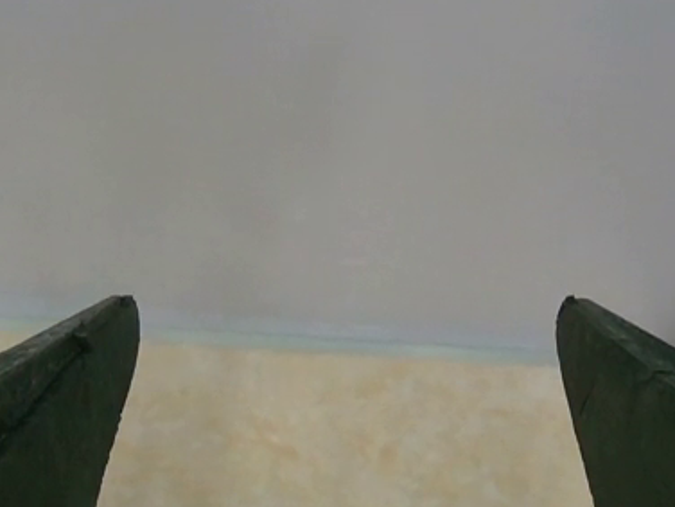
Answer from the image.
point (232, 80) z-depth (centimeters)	39
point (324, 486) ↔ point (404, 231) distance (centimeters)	20
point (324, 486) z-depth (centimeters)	52
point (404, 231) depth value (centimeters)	49
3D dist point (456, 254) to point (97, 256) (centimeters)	27
